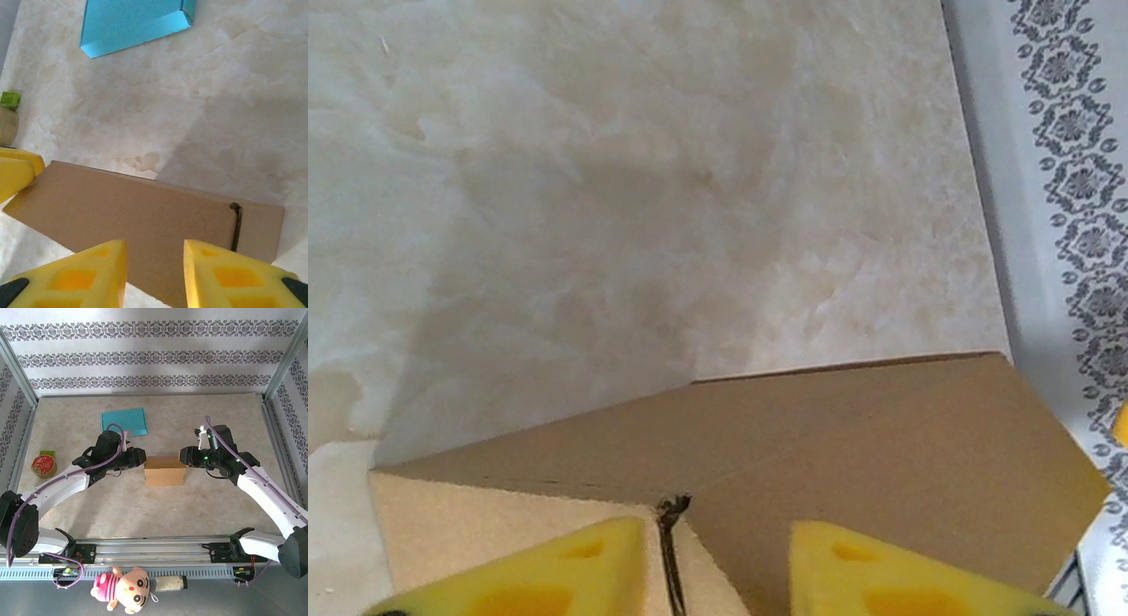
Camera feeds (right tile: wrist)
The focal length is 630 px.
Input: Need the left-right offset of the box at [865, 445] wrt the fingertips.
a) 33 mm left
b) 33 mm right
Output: b
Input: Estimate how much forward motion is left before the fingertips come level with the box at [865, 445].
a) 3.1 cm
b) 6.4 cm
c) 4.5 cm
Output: c
